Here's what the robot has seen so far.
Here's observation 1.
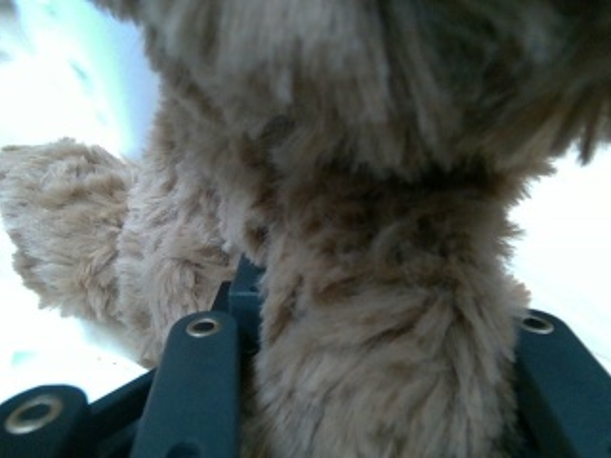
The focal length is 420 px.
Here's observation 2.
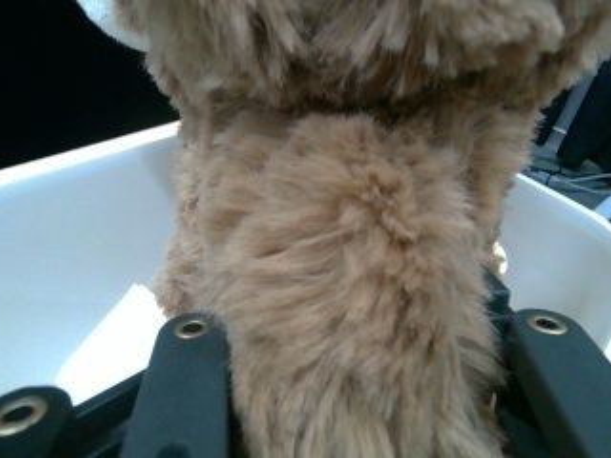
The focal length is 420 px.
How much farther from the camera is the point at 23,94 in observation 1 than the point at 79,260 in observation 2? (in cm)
10.9 centimeters.

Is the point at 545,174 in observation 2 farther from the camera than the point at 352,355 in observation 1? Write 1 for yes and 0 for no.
1

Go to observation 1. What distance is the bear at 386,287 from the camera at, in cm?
Roughly 6.5 centimeters.

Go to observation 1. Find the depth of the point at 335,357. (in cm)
Roughly 6.3 centimeters.

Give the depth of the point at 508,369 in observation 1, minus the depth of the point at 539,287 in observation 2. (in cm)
-13.5 centimeters.

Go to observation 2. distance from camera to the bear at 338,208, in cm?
Roughly 6.5 centimeters.

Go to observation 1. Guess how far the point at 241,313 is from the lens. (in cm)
Roughly 7.6 centimeters.

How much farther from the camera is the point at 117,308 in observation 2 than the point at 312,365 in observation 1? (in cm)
16.5 centimeters.

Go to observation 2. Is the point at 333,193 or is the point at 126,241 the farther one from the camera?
The point at 126,241.

